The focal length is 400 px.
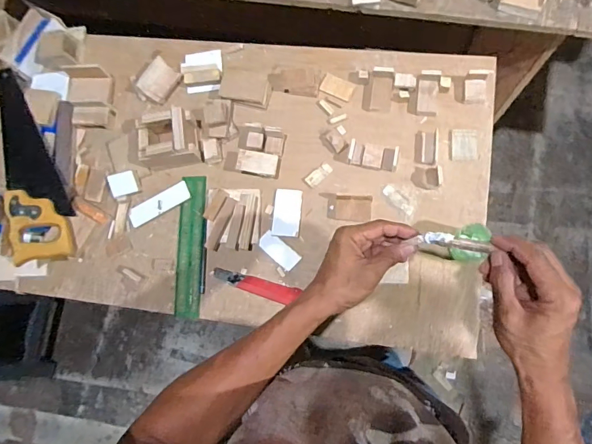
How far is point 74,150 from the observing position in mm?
774

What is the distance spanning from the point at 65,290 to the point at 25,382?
1.076 m

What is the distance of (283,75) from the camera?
74.2cm

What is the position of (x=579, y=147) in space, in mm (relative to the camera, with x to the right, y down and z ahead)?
(1110, -289, 1526)

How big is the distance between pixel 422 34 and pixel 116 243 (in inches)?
31.72

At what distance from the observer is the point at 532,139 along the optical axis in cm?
151.6

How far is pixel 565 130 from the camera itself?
1.532 metres

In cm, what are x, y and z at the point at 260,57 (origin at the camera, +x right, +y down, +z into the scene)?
(-6.9, -32.4, 78.8)

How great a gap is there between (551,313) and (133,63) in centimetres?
82.3

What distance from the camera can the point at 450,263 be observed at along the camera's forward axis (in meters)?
0.669

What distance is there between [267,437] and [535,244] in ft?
0.988

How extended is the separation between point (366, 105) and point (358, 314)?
1.239 feet

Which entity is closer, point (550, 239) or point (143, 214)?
point (143, 214)

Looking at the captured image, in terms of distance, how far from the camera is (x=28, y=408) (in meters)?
1.479

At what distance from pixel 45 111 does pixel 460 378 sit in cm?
143.1

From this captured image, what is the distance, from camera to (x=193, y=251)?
2.374ft

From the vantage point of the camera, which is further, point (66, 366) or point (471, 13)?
point (66, 366)

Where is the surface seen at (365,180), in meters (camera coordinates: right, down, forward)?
(0.123, -0.074, 0.704)

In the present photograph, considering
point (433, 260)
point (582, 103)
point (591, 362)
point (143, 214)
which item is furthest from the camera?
point (582, 103)

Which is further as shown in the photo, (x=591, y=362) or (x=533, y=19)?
(x=591, y=362)

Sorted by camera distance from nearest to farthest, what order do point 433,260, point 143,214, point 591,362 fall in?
point 433,260
point 143,214
point 591,362

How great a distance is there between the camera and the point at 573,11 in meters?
0.708

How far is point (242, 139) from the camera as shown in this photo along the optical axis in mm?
750
